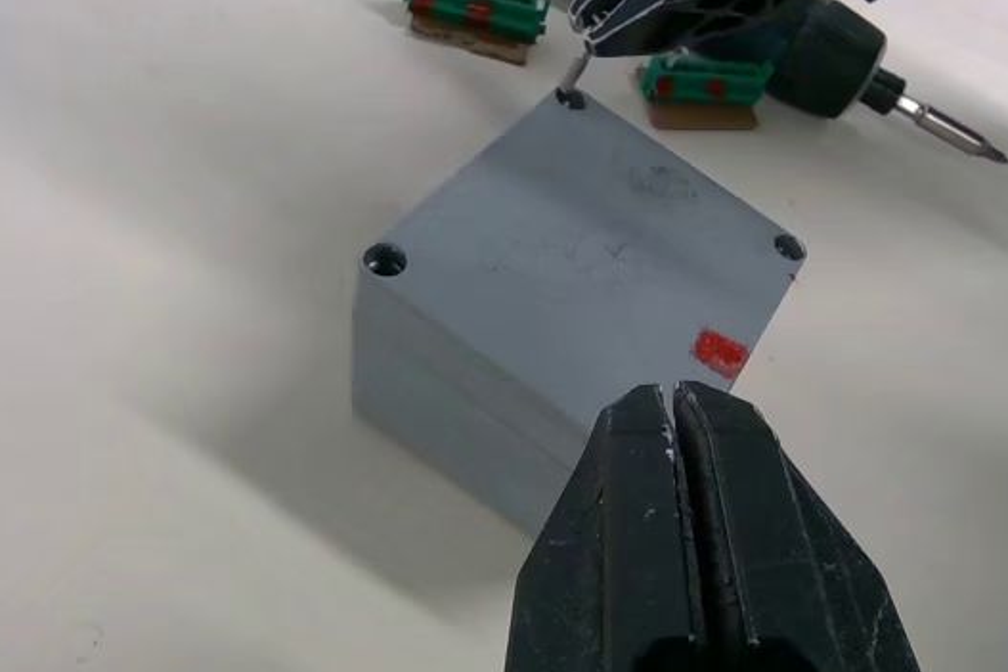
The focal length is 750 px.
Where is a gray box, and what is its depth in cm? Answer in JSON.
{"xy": [578, 268], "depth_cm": 15.4}
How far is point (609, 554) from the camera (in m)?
0.06
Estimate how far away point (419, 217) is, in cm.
14.8
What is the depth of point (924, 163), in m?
0.31
